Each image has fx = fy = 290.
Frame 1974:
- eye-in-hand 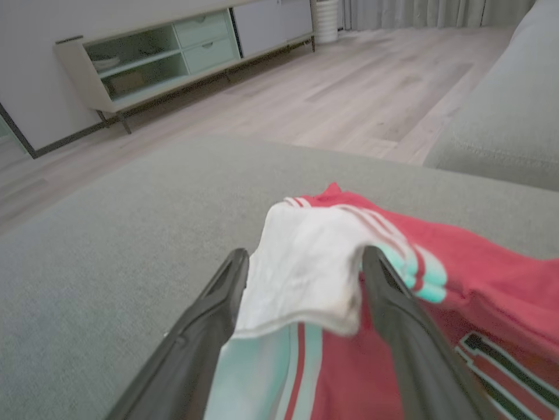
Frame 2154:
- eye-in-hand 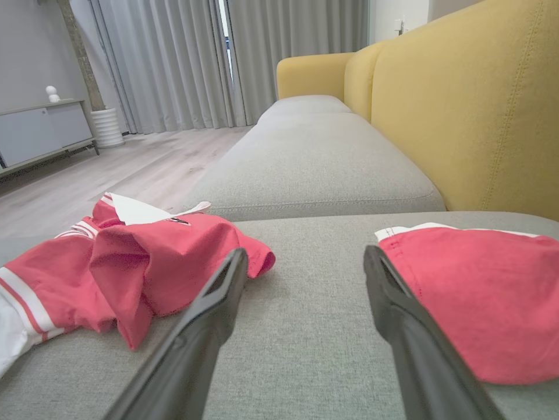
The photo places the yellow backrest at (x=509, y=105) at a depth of 0.4 m.
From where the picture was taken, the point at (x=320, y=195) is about 0.6 m away.
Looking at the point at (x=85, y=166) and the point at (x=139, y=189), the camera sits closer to the point at (x=139, y=189).
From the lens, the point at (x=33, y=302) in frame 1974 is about 0.3 m away.
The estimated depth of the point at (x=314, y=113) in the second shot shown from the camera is 1.4 m.
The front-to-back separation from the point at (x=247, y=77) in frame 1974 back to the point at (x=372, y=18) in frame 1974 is 0.8 m.
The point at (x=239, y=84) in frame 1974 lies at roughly 2.3 m from the camera.
